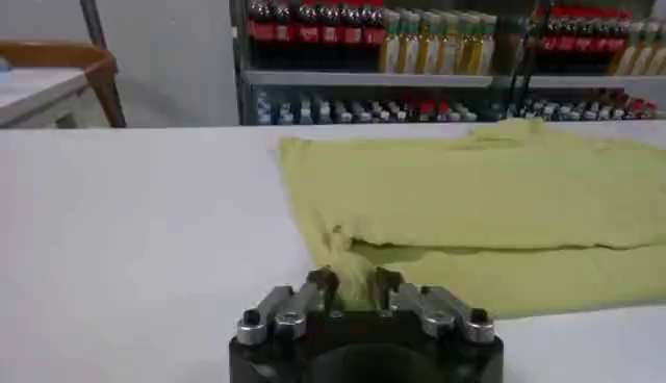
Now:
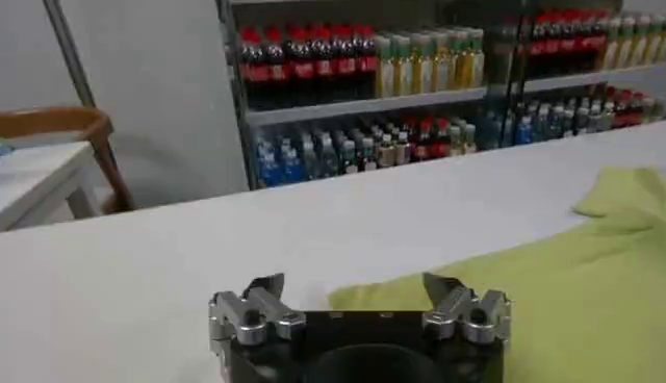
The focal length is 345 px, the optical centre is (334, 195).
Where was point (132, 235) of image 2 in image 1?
[93, 148]
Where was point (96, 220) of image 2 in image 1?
[64, 132]
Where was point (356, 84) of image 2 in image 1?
[360, 56]
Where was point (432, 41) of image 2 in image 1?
[442, 21]
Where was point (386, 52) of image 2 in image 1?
[394, 27]
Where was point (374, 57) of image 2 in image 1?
[381, 31]
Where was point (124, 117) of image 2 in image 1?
[132, 62]
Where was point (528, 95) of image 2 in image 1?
[533, 91]
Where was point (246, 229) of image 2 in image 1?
[197, 155]
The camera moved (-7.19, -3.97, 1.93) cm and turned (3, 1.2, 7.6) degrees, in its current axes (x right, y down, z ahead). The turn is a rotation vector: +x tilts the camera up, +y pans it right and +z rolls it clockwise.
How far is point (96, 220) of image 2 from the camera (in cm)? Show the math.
Match in image 1: (64, 132)
Lens distortion: small
Corrected for the turn = (64, 132) rotated by (-3, -1.2, -7.6) degrees = (49, 187)
Shift in x = 49 - 96 = -47 px
Pixels from centre = 49 - 334 = -285 px
Depth = (focal length × move right - pixels from centre × move ahead) / shift = (345 × (-7.19) - (-285) × 1.93) / (-47) = (-2480.55 - (-550.05)) / (-47) = -1930.5 / (-47) = 41.1 cm
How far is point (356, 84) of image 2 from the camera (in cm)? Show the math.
Match in image 1: (360, 56)
Lens distortion: small
Corrected for the turn = (360, 56) rotated by (-3, -1.2, -7.6) degrees = (335, 75)
Shift in x = 335 - 356 = -21 px
Pixels from centre = 335 - 334 = 1 px
Depth = (focal length × move right - pixels from centre × move ahead) / shift = (345 × (-7.19) - 1 × 1.93) / (-21) = (-2480.55 - 1.93) / (-21) = -2482.48 / (-21) = 118.2 cm
